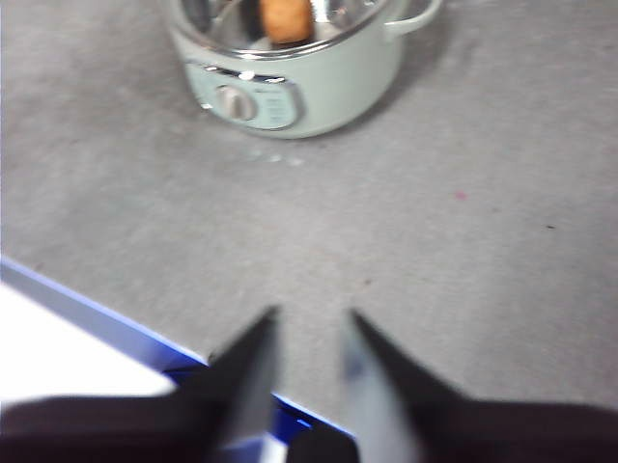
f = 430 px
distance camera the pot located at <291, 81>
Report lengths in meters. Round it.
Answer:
0.39 meters
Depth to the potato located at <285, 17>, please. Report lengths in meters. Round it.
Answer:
0.44 meters
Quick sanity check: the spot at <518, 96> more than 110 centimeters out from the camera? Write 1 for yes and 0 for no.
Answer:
0
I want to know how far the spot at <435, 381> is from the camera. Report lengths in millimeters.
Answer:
88 millimeters
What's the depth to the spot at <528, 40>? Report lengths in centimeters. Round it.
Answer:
52 centimeters
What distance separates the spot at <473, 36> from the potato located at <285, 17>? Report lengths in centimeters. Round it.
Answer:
24 centimeters
